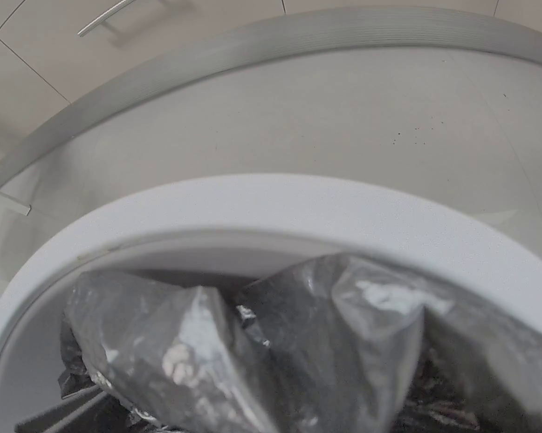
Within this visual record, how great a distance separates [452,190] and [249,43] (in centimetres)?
40.8

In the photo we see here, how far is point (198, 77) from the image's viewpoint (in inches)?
18.74

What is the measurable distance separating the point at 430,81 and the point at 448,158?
175 mm

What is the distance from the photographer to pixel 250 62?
46.1 centimetres

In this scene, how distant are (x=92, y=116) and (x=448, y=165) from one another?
725 millimetres

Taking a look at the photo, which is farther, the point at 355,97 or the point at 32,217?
the point at 32,217

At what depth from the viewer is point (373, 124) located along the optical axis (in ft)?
1.13

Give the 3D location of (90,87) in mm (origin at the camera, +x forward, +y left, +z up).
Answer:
(382, 350, 276)

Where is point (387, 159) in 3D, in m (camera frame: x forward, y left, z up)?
(0.315, -0.157, 0.080)

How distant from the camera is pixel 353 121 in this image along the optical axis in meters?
0.35

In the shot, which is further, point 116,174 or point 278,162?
point 116,174

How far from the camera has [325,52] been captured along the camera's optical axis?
44.0 centimetres

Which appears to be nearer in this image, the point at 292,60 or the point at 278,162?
the point at 278,162

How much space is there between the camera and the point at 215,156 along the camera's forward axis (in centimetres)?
37.5

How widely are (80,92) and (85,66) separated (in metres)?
0.07

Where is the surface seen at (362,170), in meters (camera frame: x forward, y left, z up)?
(0.314, -0.121, 0.062)

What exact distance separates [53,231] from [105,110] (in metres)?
0.31

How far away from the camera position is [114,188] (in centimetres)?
40.2

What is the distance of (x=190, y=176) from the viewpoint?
36.7 cm

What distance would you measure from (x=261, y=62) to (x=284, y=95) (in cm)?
13.1

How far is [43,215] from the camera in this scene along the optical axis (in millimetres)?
440
